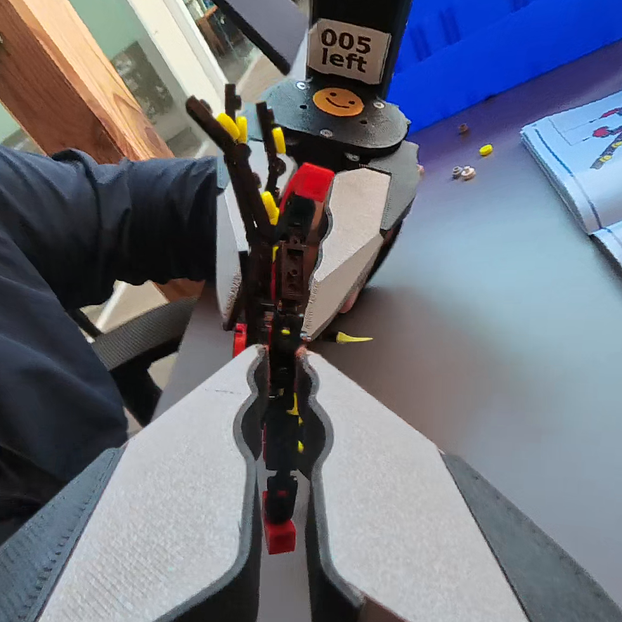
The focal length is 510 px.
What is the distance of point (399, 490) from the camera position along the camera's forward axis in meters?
0.083

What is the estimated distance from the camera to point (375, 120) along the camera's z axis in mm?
275

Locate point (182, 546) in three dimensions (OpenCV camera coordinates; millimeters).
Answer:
(-19, 35, 70)

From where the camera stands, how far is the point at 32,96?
3.509ft

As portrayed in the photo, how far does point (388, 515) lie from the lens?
0.078 meters

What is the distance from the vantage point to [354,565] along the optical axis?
0.224ft

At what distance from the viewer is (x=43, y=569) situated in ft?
0.212

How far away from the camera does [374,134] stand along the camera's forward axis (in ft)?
0.874

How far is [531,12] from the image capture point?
1.369 feet

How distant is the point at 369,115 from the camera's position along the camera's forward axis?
0.913 feet
